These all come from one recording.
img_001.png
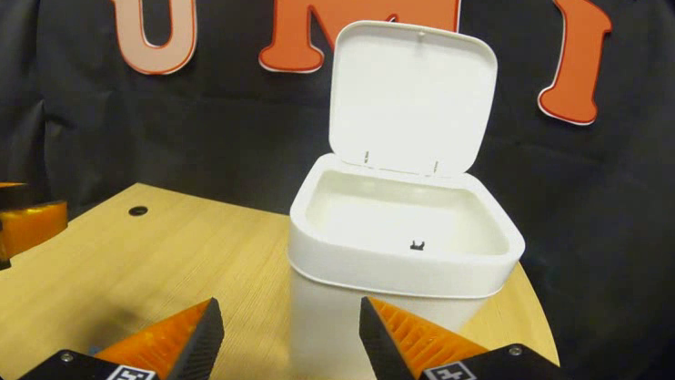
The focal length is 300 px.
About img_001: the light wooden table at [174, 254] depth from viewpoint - 0.458 meters.
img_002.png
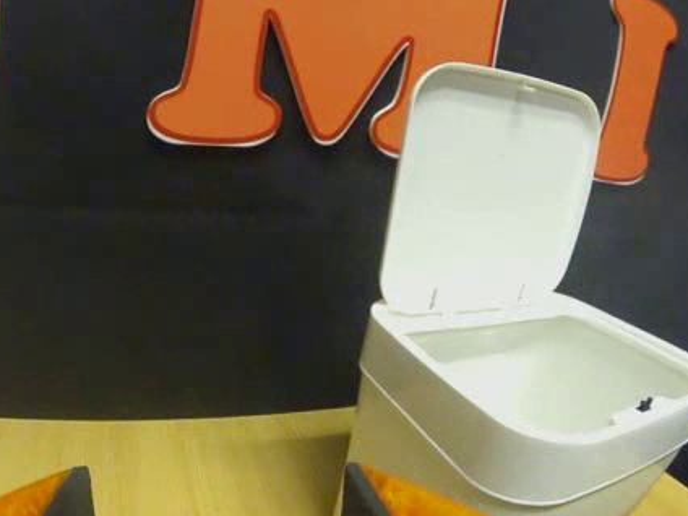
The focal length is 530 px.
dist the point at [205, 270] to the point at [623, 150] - 0.603 meters.
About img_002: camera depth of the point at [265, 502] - 0.532 meters.
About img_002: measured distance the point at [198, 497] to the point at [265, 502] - 0.076 meters.
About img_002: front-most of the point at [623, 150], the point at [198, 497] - The point at [198, 497].
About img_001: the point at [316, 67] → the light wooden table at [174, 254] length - 0.456 meters.
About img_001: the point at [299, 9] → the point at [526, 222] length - 0.645 meters.
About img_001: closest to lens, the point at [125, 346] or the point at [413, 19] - The point at [125, 346].
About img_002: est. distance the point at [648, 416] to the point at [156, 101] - 0.462 meters.
